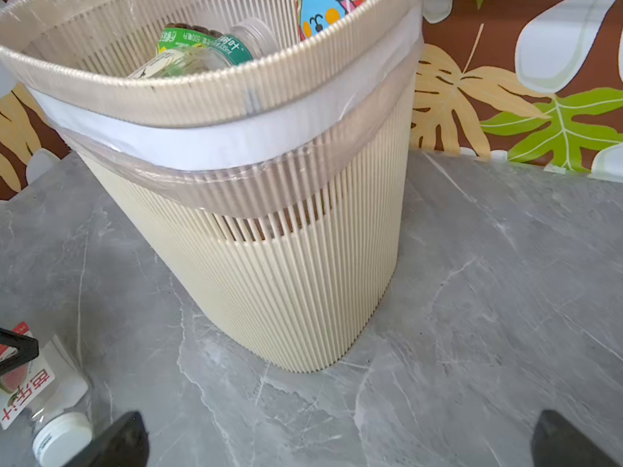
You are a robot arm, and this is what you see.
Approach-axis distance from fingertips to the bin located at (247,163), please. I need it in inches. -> Close to 4 inches.
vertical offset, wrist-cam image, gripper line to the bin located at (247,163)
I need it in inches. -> Around 1 inch up, I think.
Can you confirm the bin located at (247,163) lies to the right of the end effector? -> No.
